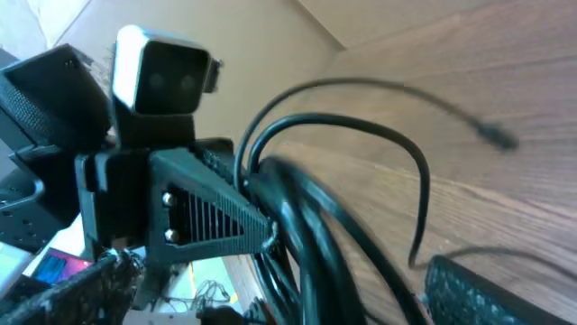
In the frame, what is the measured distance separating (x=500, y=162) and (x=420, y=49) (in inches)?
15.00

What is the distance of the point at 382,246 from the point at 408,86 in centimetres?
35.4

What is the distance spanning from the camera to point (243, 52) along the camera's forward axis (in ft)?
3.098

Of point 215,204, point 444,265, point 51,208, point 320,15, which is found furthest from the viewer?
point 320,15

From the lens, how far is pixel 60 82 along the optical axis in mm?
191

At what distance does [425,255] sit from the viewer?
1.294 feet

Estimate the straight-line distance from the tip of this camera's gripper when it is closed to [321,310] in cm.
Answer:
2.1

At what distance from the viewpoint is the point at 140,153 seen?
0.512ft

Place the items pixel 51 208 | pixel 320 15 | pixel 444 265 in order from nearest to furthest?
pixel 444 265
pixel 51 208
pixel 320 15

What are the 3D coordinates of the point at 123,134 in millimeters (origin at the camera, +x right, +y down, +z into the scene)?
(-93, -15, 167)

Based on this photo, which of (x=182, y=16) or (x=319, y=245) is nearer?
(x=319, y=245)

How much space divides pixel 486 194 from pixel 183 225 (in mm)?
381

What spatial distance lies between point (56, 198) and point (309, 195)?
21.4cm

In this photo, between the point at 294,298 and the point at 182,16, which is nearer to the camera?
the point at 294,298

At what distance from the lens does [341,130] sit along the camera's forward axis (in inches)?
29.44

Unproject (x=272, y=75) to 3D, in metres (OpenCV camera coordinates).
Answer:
(-0.045, -0.291, 0.997)

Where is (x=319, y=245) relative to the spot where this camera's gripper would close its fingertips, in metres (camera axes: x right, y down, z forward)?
(0.013, -0.004, 0.012)

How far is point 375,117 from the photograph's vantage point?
659mm

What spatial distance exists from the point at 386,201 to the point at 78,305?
1.605 ft

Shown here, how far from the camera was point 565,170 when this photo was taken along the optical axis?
1.056 ft

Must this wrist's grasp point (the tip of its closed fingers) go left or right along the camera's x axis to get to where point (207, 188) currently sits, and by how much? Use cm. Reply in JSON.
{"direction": "left", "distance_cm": 3.8}

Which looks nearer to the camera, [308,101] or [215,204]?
[215,204]

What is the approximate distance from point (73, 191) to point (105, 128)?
0.064 metres

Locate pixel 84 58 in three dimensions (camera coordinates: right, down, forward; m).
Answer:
(-0.545, -0.278, 0.783)

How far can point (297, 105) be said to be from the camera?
104.9 cm

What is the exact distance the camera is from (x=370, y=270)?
17.84 inches

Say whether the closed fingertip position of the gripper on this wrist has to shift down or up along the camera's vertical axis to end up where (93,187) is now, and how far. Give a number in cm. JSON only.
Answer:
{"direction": "up", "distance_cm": 2.1}
